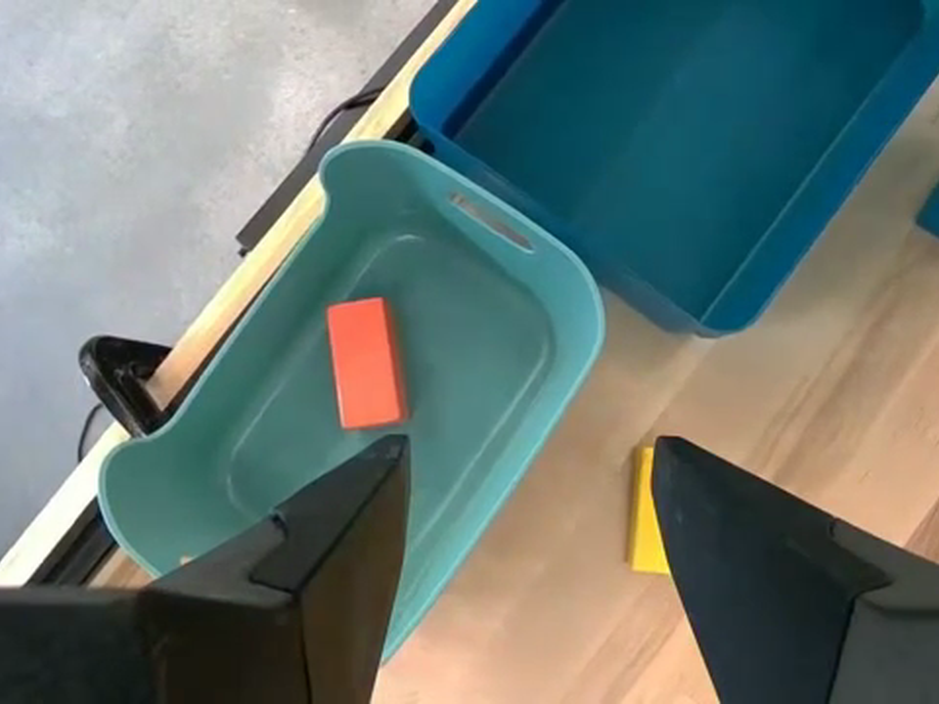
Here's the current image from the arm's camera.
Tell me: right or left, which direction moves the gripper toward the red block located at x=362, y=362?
left
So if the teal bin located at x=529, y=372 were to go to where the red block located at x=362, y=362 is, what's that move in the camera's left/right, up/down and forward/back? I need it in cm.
left: 8.1cm, up: 0.5cm and back: 2.4cm
